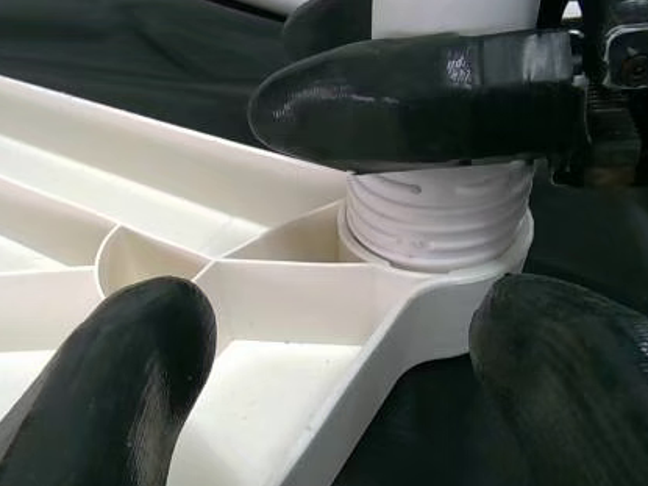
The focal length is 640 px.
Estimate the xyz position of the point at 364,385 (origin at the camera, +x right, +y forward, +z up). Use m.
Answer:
(0.009, 0.141, -0.032)

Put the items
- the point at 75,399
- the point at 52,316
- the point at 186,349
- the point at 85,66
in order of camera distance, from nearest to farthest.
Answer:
the point at 75,399
the point at 186,349
the point at 52,316
the point at 85,66

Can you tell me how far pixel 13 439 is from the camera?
5.9 centimetres

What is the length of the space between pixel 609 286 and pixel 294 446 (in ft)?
0.359

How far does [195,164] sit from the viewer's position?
0.204m

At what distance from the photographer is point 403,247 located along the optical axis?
6.07 inches

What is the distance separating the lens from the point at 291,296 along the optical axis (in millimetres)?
157

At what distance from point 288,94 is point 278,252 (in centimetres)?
5.3

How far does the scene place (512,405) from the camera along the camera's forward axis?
88 mm

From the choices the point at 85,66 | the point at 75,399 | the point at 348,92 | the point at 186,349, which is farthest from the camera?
the point at 85,66

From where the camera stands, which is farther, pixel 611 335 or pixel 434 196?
pixel 434 196

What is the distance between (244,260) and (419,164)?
5.3cm

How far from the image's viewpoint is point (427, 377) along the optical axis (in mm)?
160

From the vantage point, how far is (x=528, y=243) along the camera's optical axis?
0.168m

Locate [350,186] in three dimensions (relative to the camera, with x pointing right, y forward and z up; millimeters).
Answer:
(7, 162, 14)

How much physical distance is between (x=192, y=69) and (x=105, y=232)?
161 millimetres

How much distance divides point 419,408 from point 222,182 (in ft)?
0.309

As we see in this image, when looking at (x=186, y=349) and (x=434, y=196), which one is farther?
(x=434, y=196)

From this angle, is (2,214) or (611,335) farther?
(2,214)

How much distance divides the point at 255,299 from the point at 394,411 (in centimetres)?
4.4

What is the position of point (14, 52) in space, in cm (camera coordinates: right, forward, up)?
(-16.8, 34.1, 10.4)

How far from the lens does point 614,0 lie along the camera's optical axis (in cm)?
11.9

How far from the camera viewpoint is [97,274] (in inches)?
6.21
